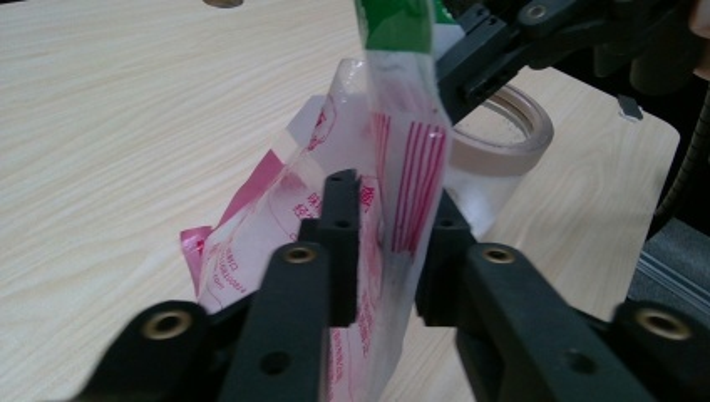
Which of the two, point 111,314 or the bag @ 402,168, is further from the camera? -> point 111,314
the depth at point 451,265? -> 8.1 cm
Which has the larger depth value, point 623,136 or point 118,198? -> point 623,136
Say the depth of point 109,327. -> 18.4 cm
